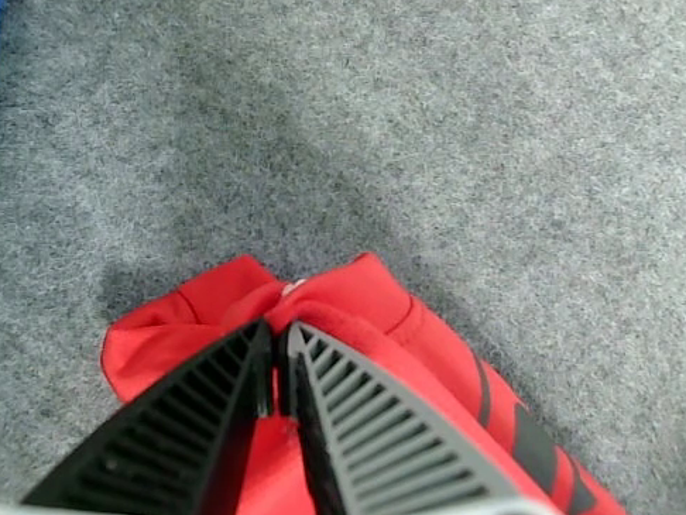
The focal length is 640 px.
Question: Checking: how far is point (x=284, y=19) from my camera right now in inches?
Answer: 8.7 inches.

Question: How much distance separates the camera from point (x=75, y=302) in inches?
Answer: 7.9 inches.

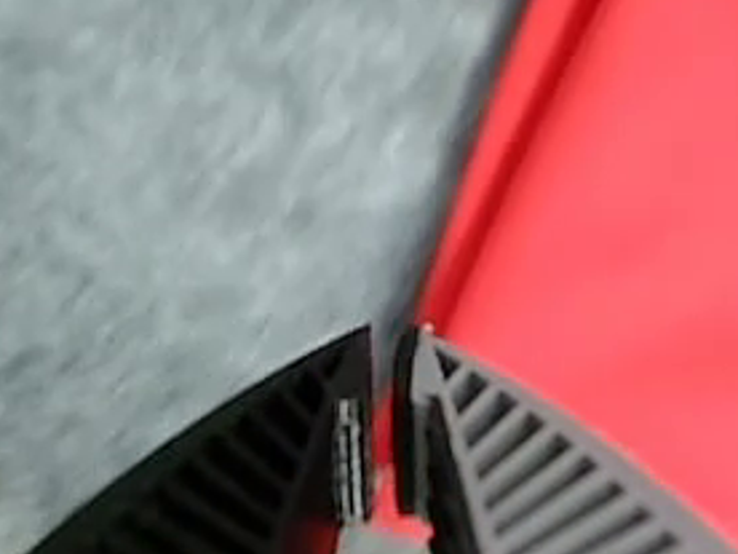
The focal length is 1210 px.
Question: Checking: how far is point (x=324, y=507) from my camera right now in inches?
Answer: 4.7 inches.

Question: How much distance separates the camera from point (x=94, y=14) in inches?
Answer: 6.2 inches.

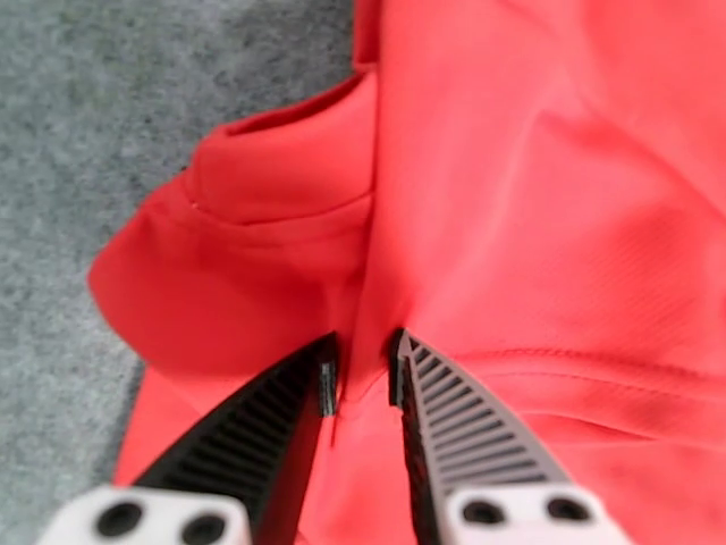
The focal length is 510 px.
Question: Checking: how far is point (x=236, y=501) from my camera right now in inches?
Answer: 3.2 inches.

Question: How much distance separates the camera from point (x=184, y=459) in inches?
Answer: 3.4 inches.

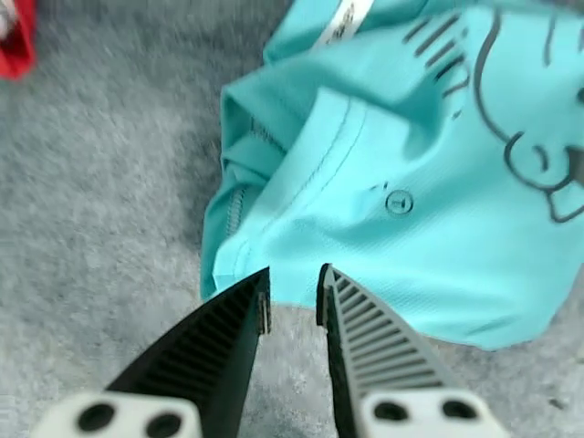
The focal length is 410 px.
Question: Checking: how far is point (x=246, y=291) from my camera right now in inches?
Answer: 4.6 inches.

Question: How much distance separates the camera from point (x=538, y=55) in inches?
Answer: 6.0 inches.

